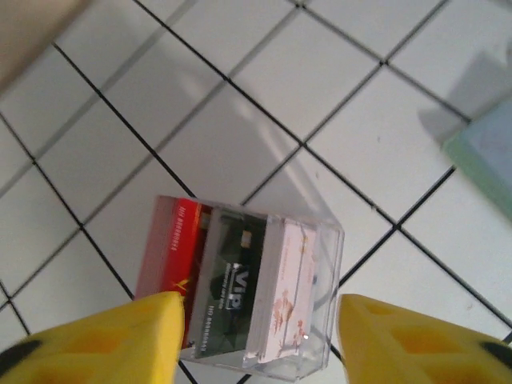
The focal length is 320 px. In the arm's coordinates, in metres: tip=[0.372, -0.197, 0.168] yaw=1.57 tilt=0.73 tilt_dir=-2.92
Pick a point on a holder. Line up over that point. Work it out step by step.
Holder: pixel (488, 152)
Spot straight below the gripper: (294, 289)
Offset right in the picture ≈ 0.144 m
Offset up in the picture ≈ 0.096 m
Picture right, in the arm's axes = (cos(yaw), sin(yaw)) = (cos(1.57), sin(1.57)) = (0.001, 1.000)
Picture up, in the arm's axes = (-sin(yaw), cos(yaw)) = (-1.000, 0.001)
Move = offset right * picture right + offset up * picture up = 0.144 * (0.001, 1.000) + 0.096 * (-1.000, 0.001) = (-0.096, 0.144) m
Target = tip + move = (0.372, -0.197) + (-0.096, 0.144) = (0.276, -0.053) m
Length of the move = sqrt((-0.096)^2 + 0.144^2) = 0.173 m
Already lined up (within 0.02 m)? 0.173 >= 0.02, so no
